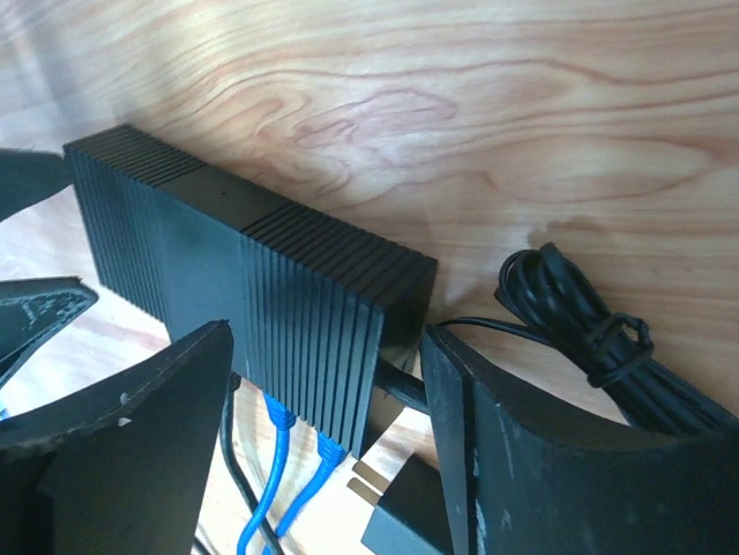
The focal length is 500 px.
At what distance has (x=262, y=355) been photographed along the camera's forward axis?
15.9cm

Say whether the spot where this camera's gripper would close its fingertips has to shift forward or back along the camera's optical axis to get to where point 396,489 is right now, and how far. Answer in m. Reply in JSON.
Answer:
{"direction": "forward", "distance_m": 0.029}

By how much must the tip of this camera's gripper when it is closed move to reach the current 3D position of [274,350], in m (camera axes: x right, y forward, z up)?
(-0.017, 0.004, -0.006)

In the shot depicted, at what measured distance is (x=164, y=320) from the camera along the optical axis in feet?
0.607

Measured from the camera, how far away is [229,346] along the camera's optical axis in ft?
0.472

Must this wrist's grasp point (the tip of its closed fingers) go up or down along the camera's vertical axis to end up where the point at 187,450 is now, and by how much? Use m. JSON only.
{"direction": "down", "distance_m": 0.021}

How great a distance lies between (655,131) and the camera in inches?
3.82

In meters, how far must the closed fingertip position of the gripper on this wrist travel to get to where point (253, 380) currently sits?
0.038

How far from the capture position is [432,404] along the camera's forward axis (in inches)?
5.55

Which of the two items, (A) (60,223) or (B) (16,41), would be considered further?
(A) (60,223)

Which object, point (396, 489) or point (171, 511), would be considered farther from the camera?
point (396, 489)

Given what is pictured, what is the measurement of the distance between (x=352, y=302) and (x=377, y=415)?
0.043 meters

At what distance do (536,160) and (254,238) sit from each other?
7.6cm

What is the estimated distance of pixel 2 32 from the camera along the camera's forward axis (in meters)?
0.212

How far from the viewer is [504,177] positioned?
0.118m

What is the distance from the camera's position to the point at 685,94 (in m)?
0.092

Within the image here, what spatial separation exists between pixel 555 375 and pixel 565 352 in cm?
1.9

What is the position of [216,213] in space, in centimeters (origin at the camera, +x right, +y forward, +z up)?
(-4.6, 14.6, 1.9)

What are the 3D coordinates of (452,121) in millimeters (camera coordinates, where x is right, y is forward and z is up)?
(20, 119, 37)

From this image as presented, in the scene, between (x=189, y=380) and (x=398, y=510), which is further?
(x=398, y=510)

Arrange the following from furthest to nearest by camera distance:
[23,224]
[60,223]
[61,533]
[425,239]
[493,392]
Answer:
[23,224]
[60,223]
[425,239]
[493,392]
[61,533]

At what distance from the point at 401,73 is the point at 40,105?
19.5 cm

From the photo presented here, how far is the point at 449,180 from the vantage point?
0.414 ft

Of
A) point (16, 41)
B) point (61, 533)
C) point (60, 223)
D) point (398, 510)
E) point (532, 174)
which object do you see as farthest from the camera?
point (60, 223)

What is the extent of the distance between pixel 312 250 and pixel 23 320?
0.362 feet

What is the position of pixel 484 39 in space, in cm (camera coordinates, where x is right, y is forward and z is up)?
(2.4, 10.6, 5.1)

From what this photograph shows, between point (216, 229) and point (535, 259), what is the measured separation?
0.291ft
